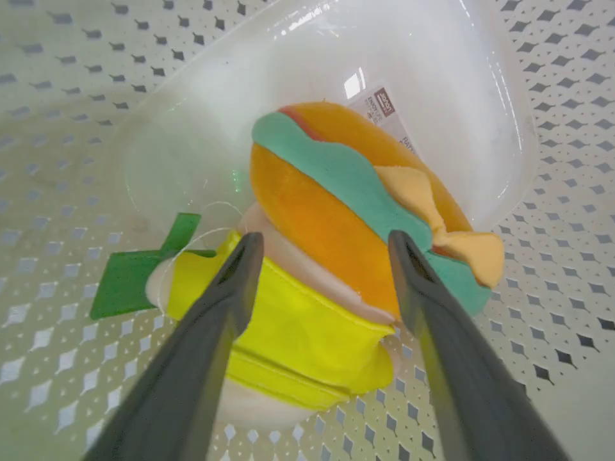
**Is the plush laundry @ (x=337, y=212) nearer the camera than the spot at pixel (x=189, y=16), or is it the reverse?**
That would be the plush laundry @ (x=337, y=212).

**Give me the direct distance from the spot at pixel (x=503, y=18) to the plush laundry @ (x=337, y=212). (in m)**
They're about 0.148 m apart.

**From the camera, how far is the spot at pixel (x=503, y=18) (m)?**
0.154 m from the camera.

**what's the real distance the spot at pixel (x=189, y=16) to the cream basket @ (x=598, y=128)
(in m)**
My estimate is 0.209 m.

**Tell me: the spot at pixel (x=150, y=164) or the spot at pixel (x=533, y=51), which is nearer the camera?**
It looks like the spot at pixel (x=533, y=51) is nearer.

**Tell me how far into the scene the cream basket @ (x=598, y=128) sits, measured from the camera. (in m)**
Around 0.143 m.

